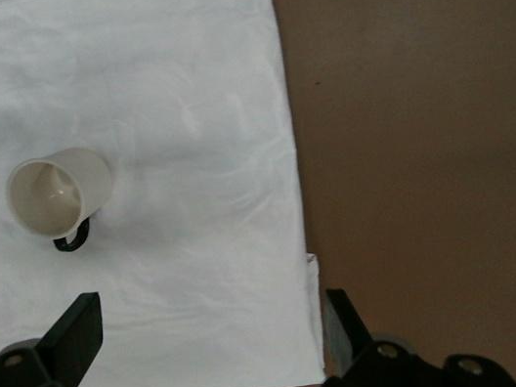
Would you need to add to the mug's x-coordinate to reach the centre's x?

yes

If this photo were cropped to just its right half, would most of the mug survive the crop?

no

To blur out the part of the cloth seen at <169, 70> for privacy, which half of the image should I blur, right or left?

left

